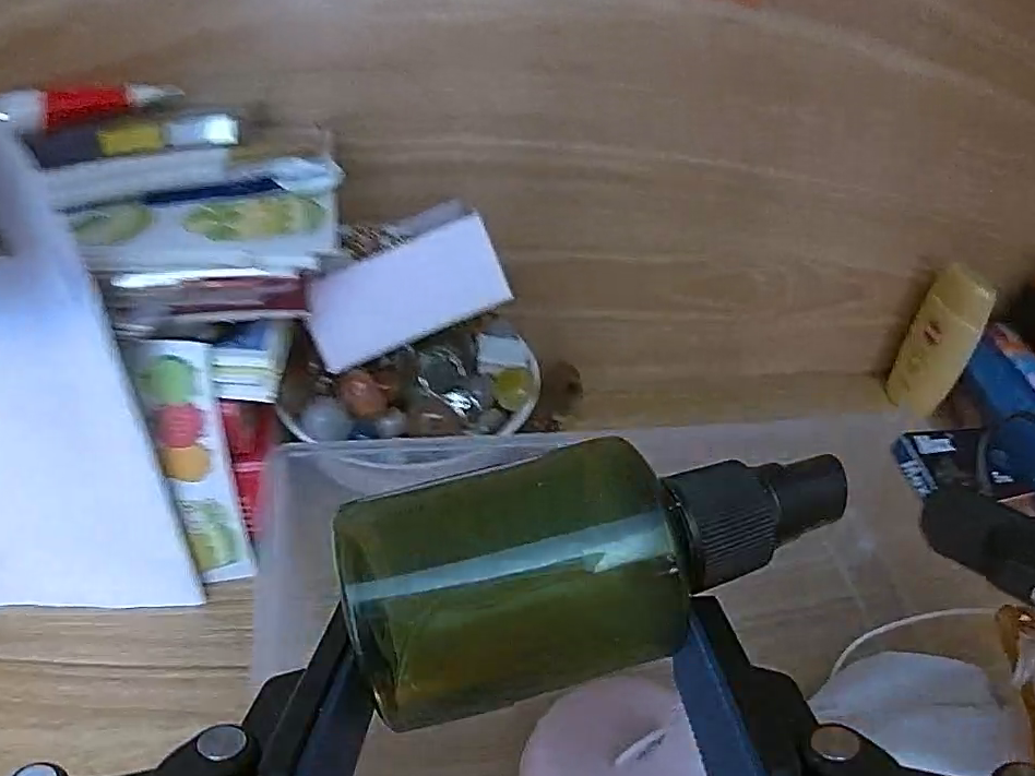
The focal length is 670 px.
Input: Can you tell whether the green spray bottle at (509, 578) is broader than 1 inch? Yes or no?
Output: yes
